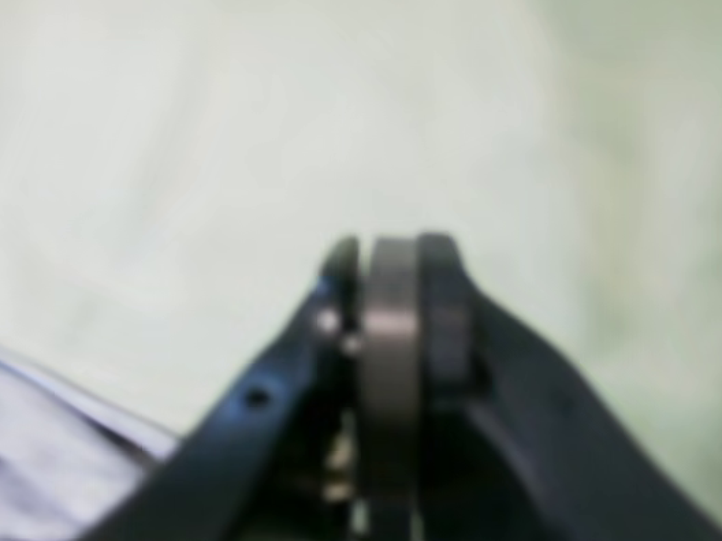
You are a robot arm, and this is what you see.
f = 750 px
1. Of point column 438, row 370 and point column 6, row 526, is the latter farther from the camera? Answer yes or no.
yes
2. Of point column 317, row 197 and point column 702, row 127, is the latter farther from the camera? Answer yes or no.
no
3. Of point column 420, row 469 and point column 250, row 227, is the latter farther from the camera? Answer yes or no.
yes
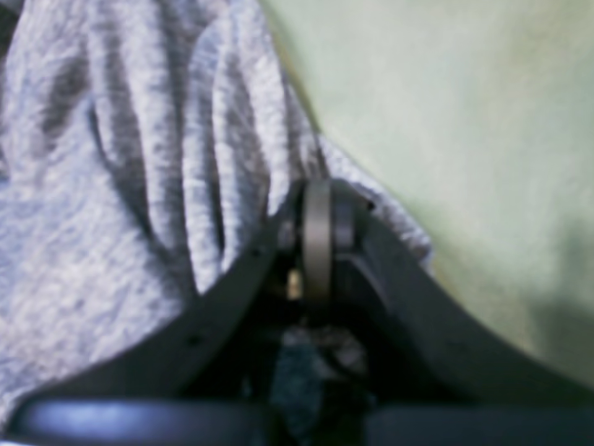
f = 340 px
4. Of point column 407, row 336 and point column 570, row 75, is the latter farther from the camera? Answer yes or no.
yes
